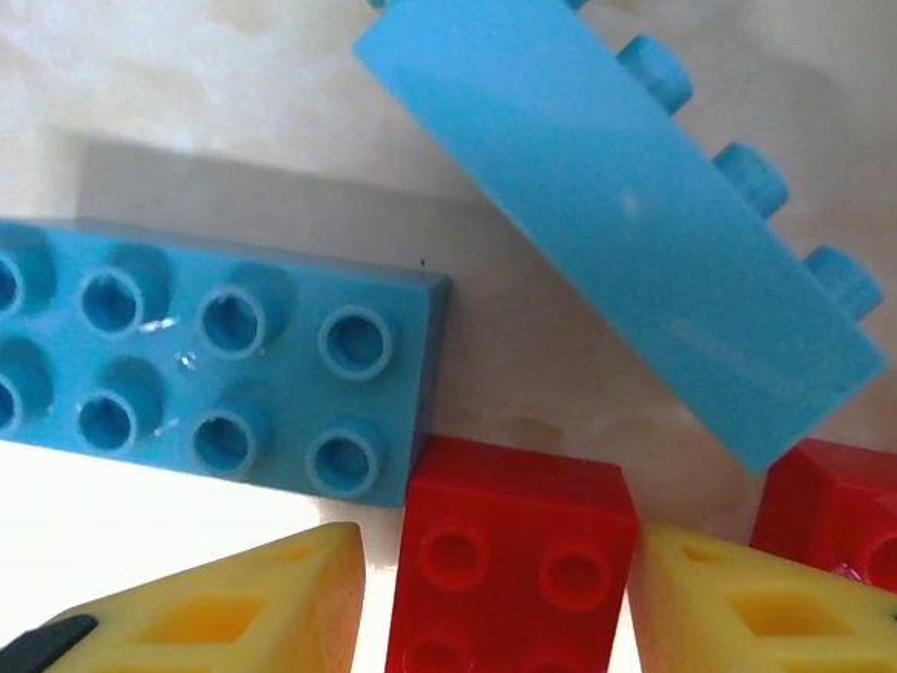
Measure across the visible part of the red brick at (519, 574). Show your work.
True span: about 3.1 cm
Opposite edges: (398, 559), (622, 588)
Span in pixels = sqrt((622 - 398)^2 + (588 - 559)^2) = 226 px
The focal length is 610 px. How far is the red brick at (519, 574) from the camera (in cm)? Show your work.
Distance = focal length * true span / span in pixels = 610 * 3.1 / 226 = 8.4 cm
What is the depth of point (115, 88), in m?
0.096
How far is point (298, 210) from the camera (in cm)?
9.7
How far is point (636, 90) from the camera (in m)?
0.061
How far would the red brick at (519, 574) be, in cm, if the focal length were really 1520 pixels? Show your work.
Distance = focal length * true span / span in pixels = 1520 * 3.1 / 226 = 20.8 cm
